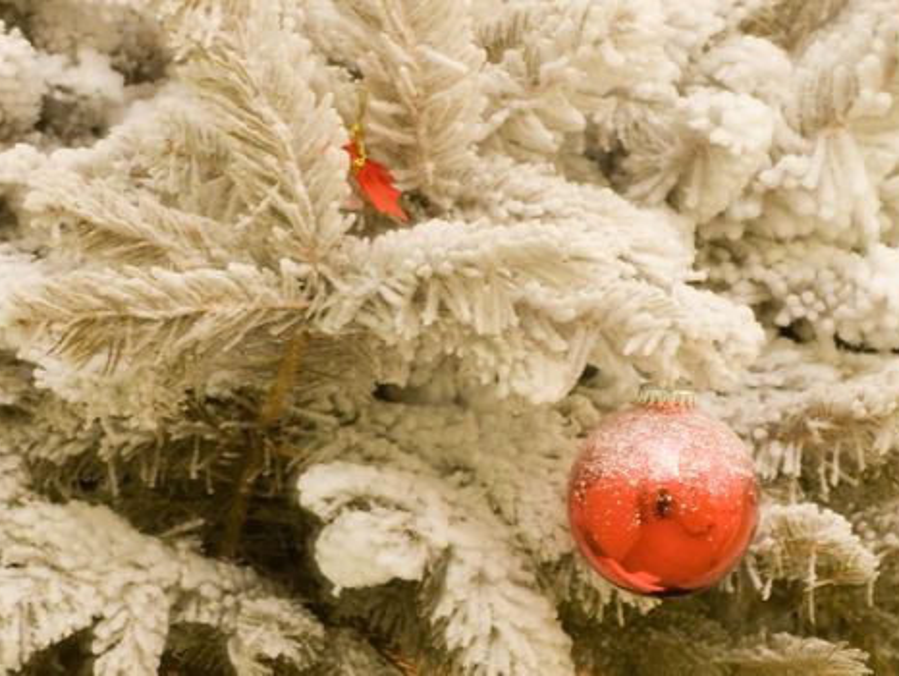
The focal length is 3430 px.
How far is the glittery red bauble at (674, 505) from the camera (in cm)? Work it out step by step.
Endpoints: (661, 389), (661, 595)
Physical size ≈ 7.5 cm
Apparent size = 595 - 389 = 206 px
Distance from the camera = focal length * physical size / apparent size = 3430 * 7.5 / 206 = 124.9 cm
